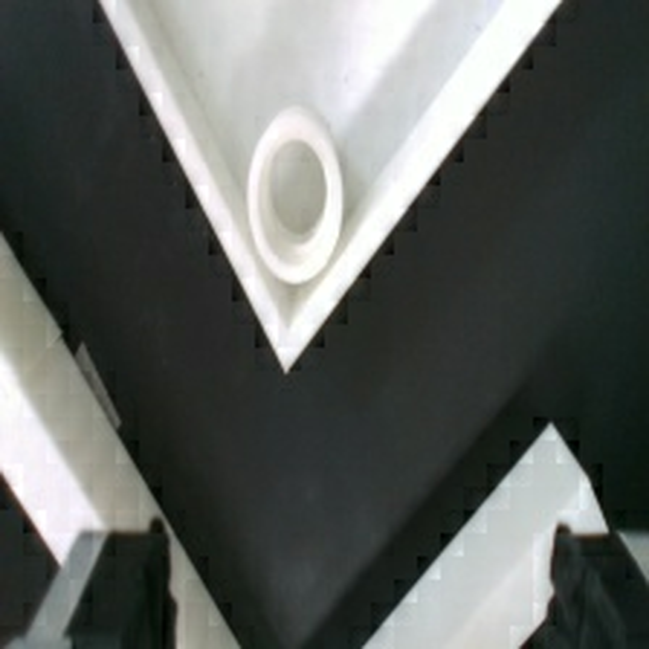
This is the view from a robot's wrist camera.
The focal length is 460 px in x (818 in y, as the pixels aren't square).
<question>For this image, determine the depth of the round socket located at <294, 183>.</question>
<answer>Roughly 18.3 centimetres.</answer>
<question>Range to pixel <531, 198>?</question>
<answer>Roughly 19.1 centimetres.</answer>
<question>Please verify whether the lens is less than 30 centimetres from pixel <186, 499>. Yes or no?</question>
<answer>Yes.</answer>
